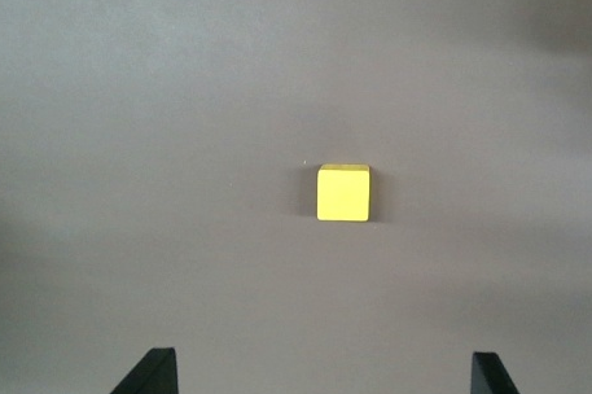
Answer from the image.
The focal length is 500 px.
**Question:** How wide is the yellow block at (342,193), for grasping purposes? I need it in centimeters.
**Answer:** 5 cm

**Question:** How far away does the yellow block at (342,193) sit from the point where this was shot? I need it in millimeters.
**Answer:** 486 mm

